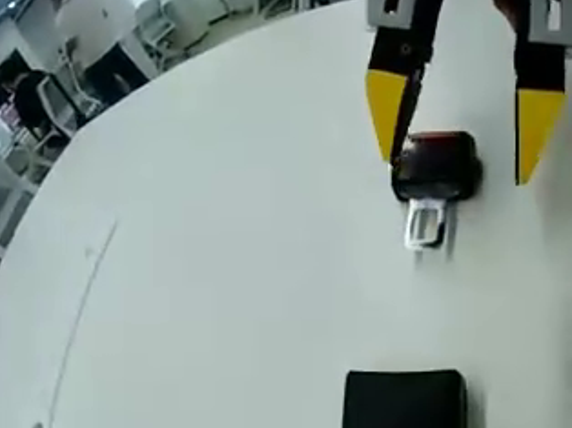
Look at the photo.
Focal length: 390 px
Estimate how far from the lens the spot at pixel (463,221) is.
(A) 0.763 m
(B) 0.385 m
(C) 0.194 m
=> C
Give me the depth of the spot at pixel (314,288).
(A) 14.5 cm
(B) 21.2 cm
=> B
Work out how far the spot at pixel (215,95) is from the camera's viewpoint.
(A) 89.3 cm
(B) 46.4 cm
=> B
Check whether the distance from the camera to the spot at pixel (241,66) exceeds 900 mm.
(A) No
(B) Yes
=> A
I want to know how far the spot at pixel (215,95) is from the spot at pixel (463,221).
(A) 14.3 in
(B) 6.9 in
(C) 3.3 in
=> A
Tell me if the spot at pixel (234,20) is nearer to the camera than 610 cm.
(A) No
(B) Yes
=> B
